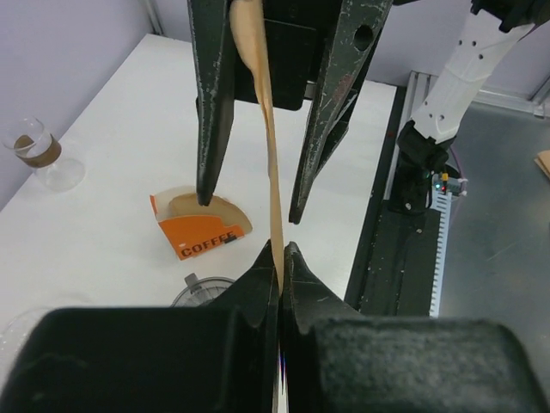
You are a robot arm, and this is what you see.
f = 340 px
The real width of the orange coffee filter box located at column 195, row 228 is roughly 12.8 cm.
